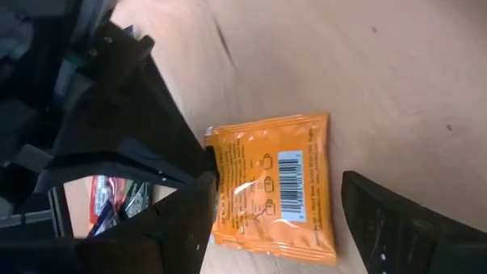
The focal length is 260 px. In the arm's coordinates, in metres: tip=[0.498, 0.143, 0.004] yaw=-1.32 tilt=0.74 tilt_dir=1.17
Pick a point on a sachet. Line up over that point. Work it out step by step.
Sachet: pixel (274, 188)
Where the gripper would land: (290, 186)
Offset right in the picture: about -0.009 m
Offset up in the picture: about -0.002 m
Picture right, in the arm's axes = (cos(yaw), sin(yaw)) = (cos(-1.32), sin(-1.32)) = (0.248, -0.969)
Picture up, in the arm's axes = (-sin(yaw), cos(yaw)) = (0.969, 0.248)
Move = offset right * picture right + offset up * picture up = -0.009 * (0.248, -0.969) + (-0.002) * (0.969, 0.248) = (-0.004, 0.008) m
Goal = tip + move = (0.498, 0.143) + (-0.004, 0.008) = (0.494, 0.151) m
Distance to move = sqrt((-0.004)^2 + 0.008^2) = 0.009 m
Lined up before the move (within 0.02 m)? 0.009 < 0.02, so yes
